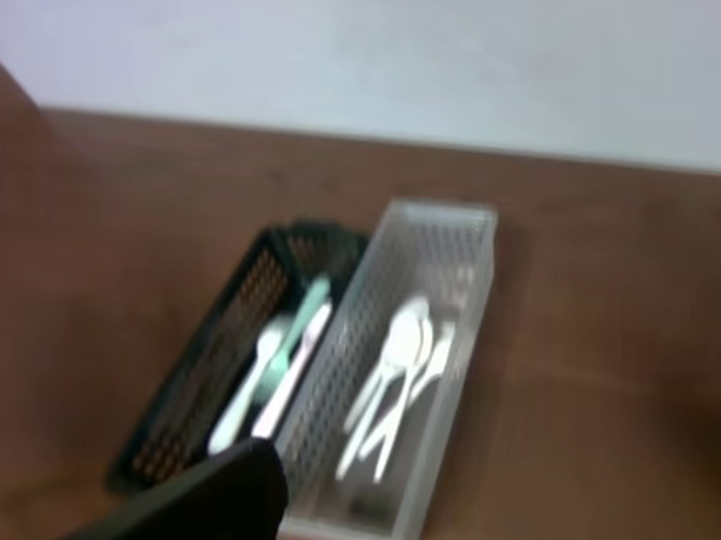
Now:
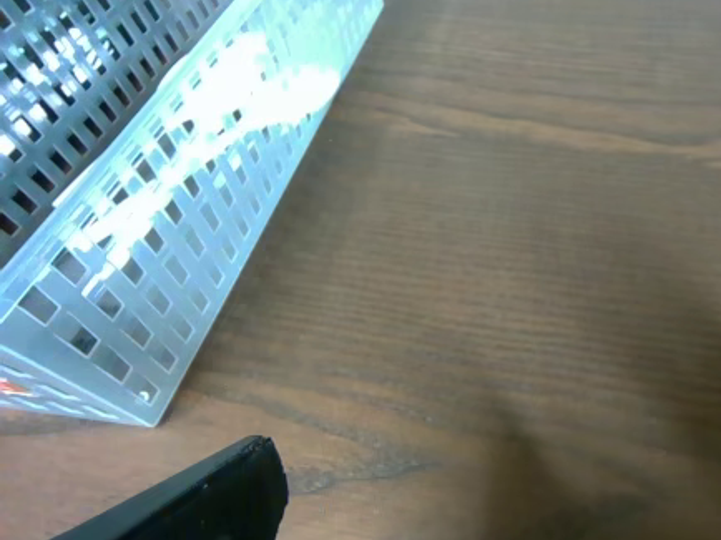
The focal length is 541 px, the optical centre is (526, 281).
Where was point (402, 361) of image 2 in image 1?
[521, 525]
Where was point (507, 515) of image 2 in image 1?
out of view
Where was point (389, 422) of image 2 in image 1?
out of view
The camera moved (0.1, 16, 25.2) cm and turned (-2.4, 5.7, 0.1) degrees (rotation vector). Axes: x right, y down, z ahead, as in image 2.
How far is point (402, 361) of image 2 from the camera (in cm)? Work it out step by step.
In image 1: (521, 525)
Lens distortion: small
Corrected for the turn = (521, 525) rotated by (2.4, -5.7, -0.1) degrees = (468, 500)
Shift in y = 500 - 361 = 139 px
Pixels from centre = 500 - 281 = 219 px
Depth = (focal length * move down - pixels from centre * move ahead) / shift = (541 * 16 - 219 * 25.2) / 139 = (8656 - 5518.8) / 139 = 3137.2 / 139 = 22.6 cm
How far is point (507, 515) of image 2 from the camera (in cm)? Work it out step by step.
In image 1: out of view, so can't triangulate
Depth ~ 19.0 cm
